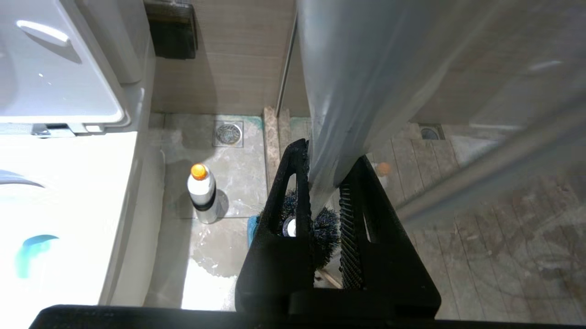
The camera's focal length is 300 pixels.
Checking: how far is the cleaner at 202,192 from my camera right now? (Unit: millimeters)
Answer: 656 mm
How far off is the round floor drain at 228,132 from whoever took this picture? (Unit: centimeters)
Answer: 99.8 cm
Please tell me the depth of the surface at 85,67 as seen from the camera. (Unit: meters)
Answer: 0.369 m
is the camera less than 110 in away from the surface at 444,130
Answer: yes
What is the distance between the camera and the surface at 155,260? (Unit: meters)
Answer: 0.785 m
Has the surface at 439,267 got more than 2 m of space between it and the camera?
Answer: no
